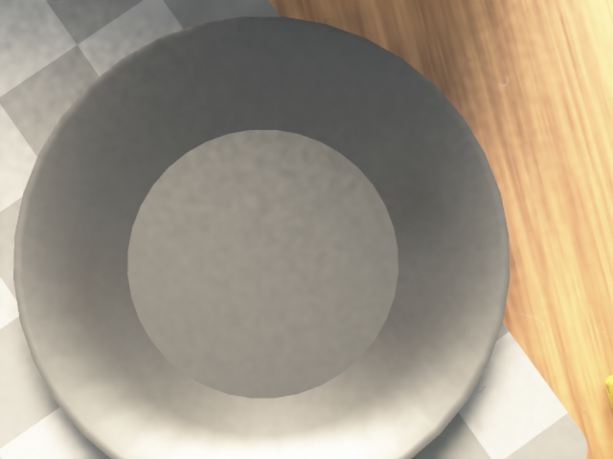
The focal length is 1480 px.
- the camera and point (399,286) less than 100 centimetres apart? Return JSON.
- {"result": true}
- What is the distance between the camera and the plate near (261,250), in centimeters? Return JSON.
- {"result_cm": 50.1}
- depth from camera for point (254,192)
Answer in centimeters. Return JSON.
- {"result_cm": 50.4}
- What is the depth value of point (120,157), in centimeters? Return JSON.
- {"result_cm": 49.8}
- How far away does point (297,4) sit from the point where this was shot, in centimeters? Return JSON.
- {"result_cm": 51.9}
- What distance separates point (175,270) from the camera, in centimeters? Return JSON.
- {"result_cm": 50.0}
